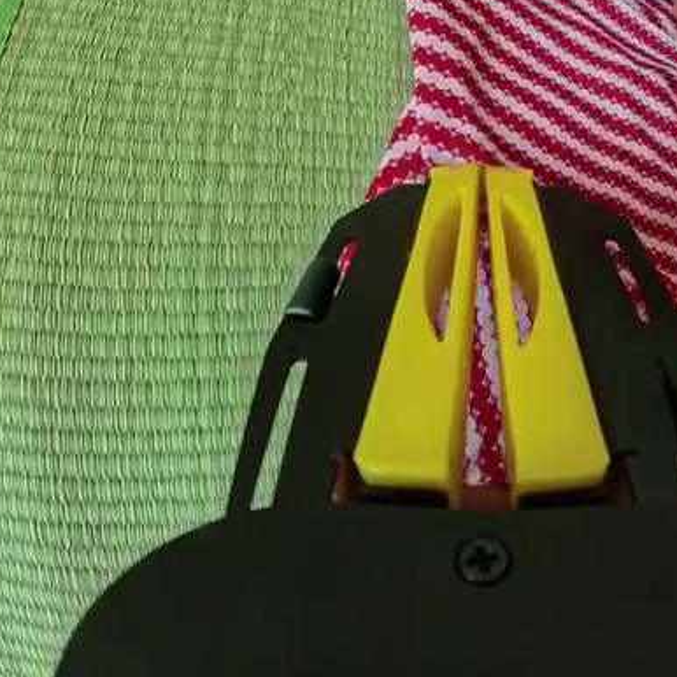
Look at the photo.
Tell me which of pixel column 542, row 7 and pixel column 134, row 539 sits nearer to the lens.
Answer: pixel column 134, row 539
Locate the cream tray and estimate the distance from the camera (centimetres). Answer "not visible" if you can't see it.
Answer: not visible
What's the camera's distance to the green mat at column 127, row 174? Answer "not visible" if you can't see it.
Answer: roughly 16.0 centimeters
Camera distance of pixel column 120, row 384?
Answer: roughly 15.5 centimeters
